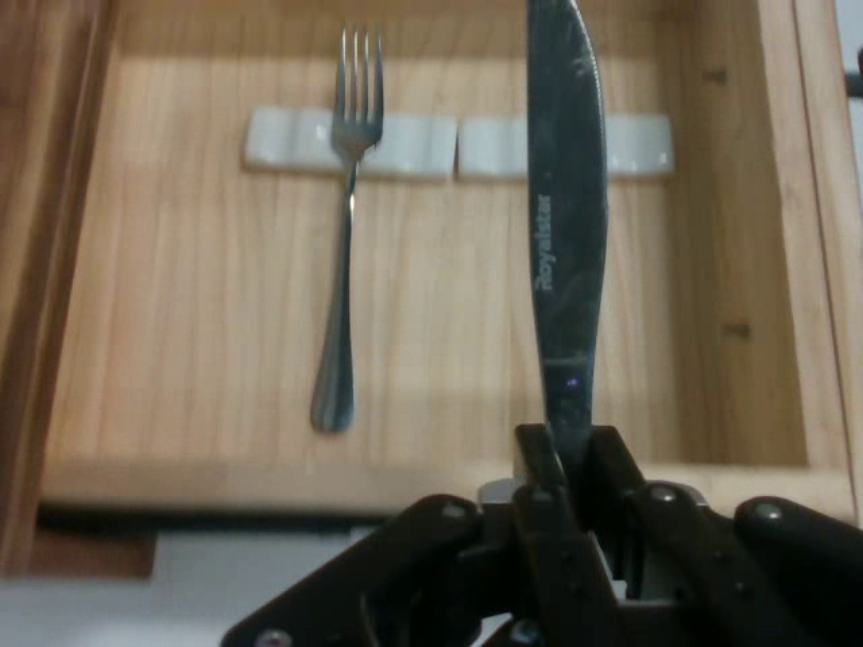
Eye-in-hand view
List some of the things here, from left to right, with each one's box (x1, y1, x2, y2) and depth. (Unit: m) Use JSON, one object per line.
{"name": "wooden drawer", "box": [0, 0, 863, 572], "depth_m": 0.434}
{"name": "silver fork", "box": [311, 24, 384, 433], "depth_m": 0.444}

